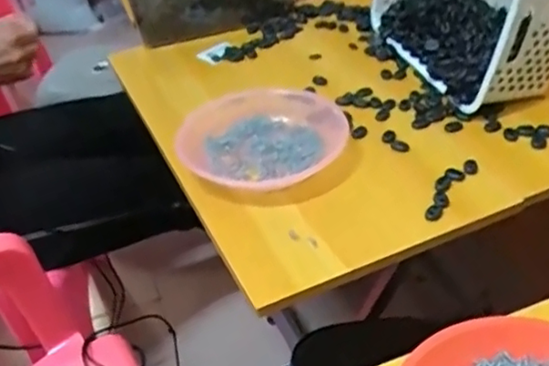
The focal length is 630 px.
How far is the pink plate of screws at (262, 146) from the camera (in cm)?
73.7
